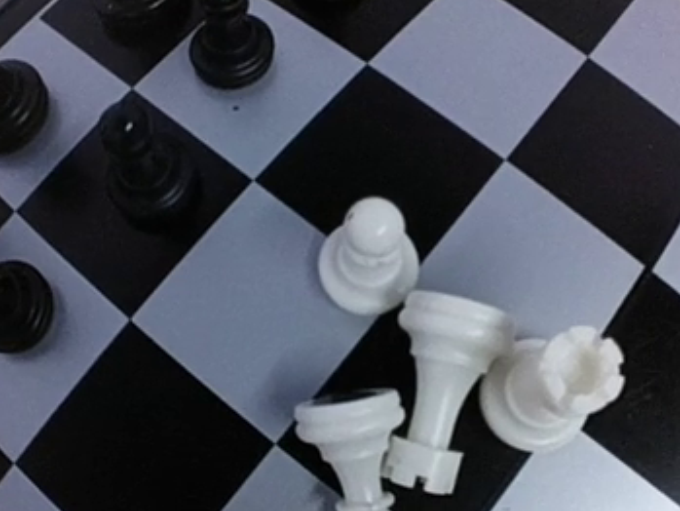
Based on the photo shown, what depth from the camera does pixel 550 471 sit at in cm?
10.3

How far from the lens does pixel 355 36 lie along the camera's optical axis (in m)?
0.129

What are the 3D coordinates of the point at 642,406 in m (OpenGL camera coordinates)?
(0.051, -0.025, -0.106)

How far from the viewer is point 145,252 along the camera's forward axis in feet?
0.375

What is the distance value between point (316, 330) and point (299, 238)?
0.052 feet

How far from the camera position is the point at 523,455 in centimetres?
10.3

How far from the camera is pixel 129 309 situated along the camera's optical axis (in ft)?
0.364

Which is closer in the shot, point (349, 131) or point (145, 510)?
point (145, 510)

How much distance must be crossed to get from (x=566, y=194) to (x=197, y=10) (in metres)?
0.080

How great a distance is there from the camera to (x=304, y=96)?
0.408 feet

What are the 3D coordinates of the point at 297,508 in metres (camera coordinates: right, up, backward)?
(-0.007, -0.039, -0.101)

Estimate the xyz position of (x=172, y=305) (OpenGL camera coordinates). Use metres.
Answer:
(-0.028, -0.008, -0.111)

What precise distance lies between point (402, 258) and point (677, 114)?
6.8 centimetres

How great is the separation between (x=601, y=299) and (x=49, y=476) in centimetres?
9.7

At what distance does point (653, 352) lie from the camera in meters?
0.109

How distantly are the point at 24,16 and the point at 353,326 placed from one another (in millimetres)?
96

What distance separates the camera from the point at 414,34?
129 millimetres

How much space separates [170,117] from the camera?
0.402ft

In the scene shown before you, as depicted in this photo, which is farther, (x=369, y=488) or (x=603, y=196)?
(x=603, y=196)

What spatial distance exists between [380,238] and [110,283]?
4.9cm
